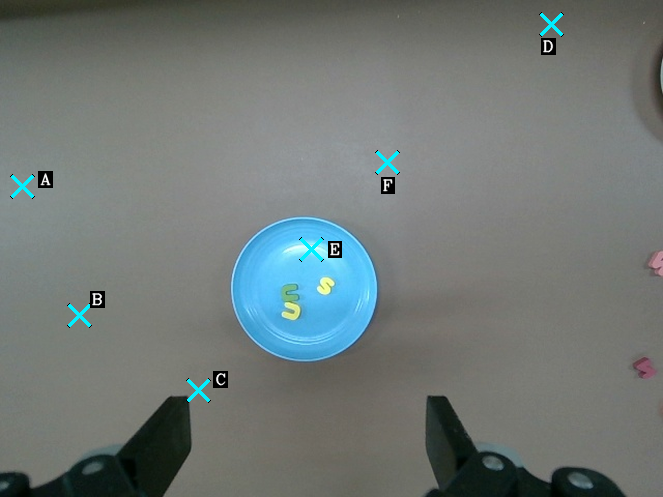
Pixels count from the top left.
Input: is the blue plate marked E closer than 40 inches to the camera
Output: Yes.
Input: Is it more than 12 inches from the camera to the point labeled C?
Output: Yes.
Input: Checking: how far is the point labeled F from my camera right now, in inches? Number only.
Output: 21.8
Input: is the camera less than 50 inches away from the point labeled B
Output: Yes.
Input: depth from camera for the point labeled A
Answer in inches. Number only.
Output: 22.5
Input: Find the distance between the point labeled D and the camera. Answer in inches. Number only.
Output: 21.1
